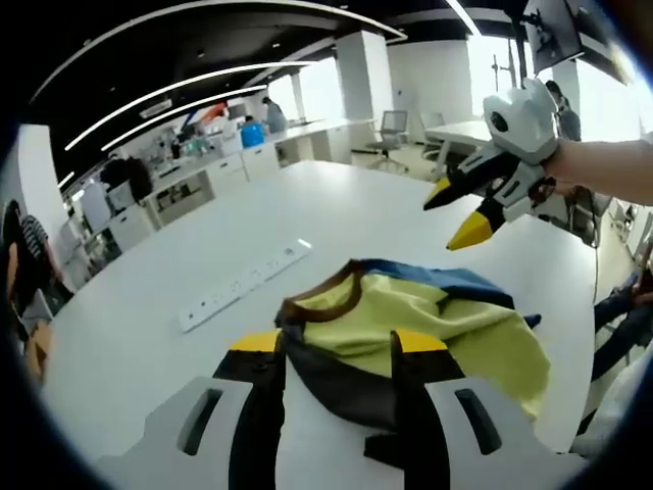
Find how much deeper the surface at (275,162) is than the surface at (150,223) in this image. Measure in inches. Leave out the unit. 30.0
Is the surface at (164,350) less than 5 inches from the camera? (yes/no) no
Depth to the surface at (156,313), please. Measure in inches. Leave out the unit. 12.0
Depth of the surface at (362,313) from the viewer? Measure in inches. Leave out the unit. 11.0
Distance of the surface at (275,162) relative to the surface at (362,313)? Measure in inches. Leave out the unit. 91.0
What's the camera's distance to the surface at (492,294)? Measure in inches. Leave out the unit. 9.0
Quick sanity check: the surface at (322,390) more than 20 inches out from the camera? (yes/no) no
